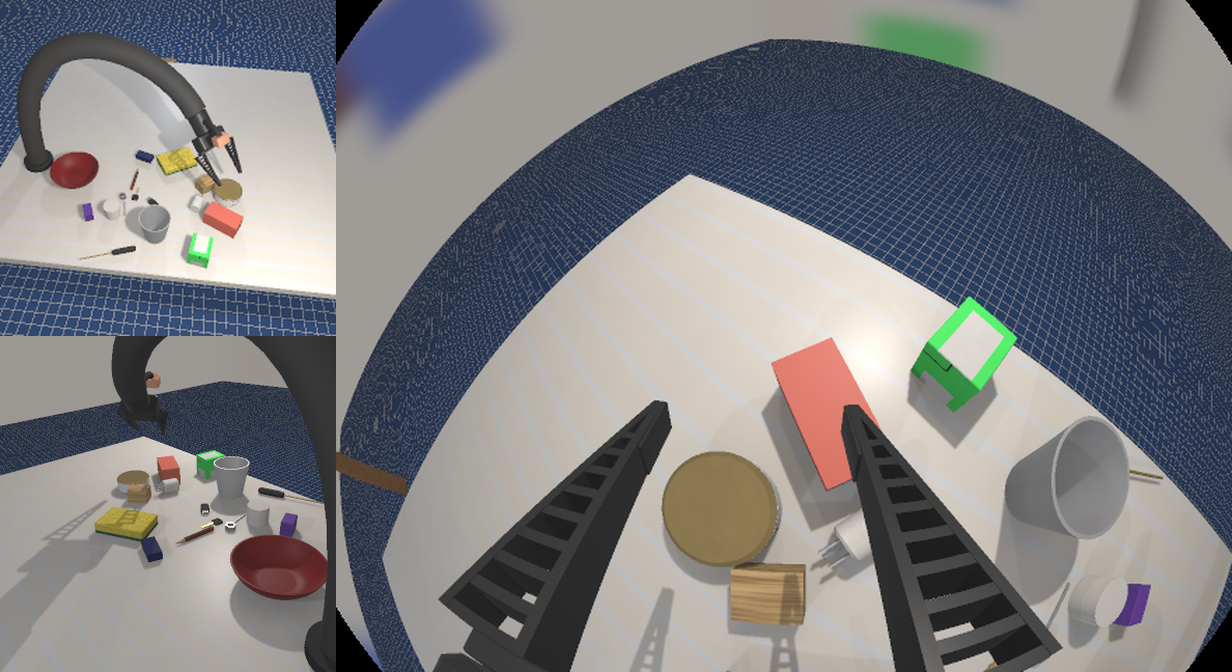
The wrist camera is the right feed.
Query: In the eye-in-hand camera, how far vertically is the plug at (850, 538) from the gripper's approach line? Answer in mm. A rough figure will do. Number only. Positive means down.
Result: 117
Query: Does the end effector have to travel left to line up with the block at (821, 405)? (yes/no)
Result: no
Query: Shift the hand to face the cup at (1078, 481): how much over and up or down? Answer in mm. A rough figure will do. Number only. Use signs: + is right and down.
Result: 246, 99
